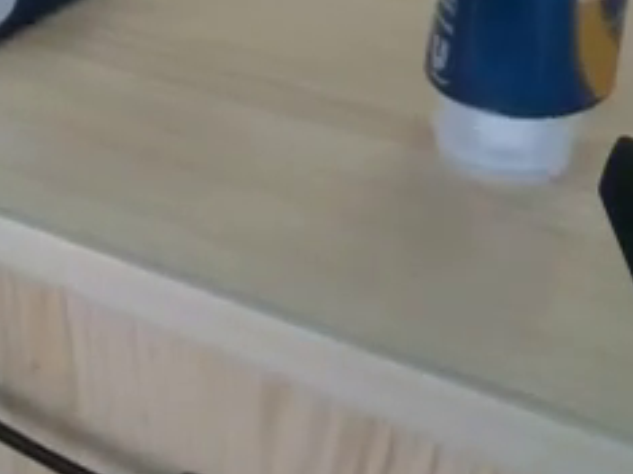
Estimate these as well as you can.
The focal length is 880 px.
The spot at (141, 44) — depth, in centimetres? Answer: 36.9 cm
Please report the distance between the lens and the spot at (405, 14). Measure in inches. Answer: 15.9 in
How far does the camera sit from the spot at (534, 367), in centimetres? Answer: 22.7 cm
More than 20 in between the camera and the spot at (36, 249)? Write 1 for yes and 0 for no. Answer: 0
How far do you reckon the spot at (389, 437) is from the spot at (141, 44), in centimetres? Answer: 20.9 cm
